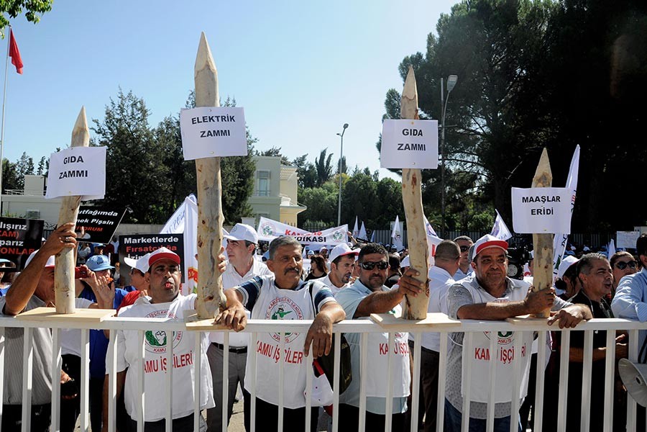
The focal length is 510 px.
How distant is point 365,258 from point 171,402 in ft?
5.19

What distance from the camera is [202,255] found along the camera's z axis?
2770 millimetres

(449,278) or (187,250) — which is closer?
(449,278)

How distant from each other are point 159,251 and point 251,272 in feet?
6.16

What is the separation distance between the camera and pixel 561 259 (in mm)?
5691

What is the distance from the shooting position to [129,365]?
3.11m

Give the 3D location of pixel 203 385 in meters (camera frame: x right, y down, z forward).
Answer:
(-0.72, 1.01, 3.06)

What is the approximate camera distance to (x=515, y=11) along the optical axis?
93.2 ft

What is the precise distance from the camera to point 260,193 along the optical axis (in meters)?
43.7

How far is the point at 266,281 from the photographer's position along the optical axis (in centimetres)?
332

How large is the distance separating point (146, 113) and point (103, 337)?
2802cm

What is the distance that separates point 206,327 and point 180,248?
3145 mm

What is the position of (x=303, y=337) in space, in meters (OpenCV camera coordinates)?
(-0.11, 0.68, 2.87)

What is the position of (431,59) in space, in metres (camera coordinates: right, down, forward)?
(6.19, -8.94, 29.30)

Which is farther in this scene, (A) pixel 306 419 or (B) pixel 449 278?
(B) pixel 449 278

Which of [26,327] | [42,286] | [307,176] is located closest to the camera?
[26,327]

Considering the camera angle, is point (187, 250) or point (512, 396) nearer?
point (512, 396)

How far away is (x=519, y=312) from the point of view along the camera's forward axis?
9.35 feet

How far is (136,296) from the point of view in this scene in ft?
14.0

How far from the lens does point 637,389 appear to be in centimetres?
290

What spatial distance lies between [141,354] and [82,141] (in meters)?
1.21

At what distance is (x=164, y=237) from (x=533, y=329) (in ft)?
13.3

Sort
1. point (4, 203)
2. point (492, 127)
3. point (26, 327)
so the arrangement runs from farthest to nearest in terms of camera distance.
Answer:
point (4, 203) > point (492, 127) > point (26, 327)
